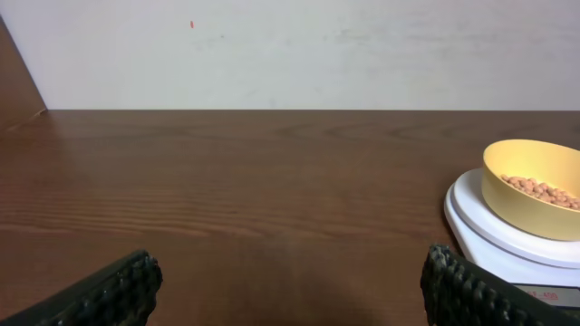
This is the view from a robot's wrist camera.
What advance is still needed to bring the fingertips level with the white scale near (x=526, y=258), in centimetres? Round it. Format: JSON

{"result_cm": 13}

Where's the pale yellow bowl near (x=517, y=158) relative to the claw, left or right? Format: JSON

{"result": "right"}

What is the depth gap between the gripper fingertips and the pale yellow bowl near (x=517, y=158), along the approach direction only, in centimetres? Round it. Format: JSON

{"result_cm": 23}

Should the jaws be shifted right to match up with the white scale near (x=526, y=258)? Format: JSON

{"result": true}

